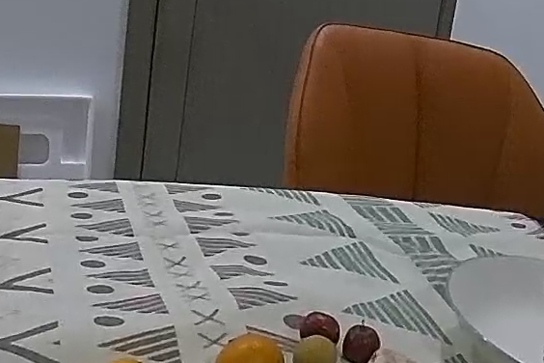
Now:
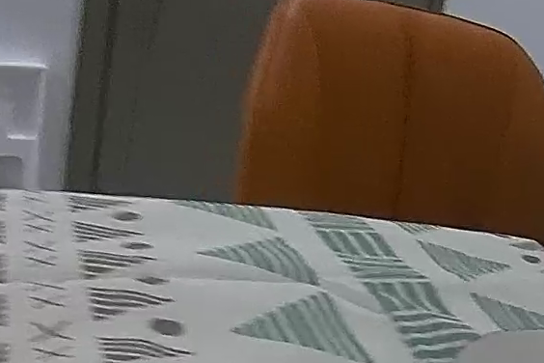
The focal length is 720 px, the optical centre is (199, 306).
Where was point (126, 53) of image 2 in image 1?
[166, 85]
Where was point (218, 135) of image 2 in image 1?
[251, 158]
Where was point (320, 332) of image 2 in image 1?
[360, 264]
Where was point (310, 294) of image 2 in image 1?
[351, 243]
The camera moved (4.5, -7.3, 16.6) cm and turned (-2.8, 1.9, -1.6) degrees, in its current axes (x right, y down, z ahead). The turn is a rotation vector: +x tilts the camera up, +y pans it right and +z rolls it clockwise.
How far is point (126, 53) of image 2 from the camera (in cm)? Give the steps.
Match in image 1: (166, 85)
Lens distortion: too large to triangulate
Estimated depth ≈ 161.9 cm
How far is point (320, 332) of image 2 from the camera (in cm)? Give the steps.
Match in image 1: (360, 264)
Lens distortion: small
Corrected for the turn = (360, 264) rotated by (2.8, -1.9, 1.6) degrees = (337, 233)
Shift in y = 233 − 332 = -99 px
Pixels from centre = 233 − 306 = -73 px
Depth = (focal length × move down − pixels from centre × move ahead) / shift = (720 × (-7.3) − (-73) × 16.6) / (-99) = (-5256 − (-1211.8)) / (-99) = -4044.2 / (-99) = 40.9 cm
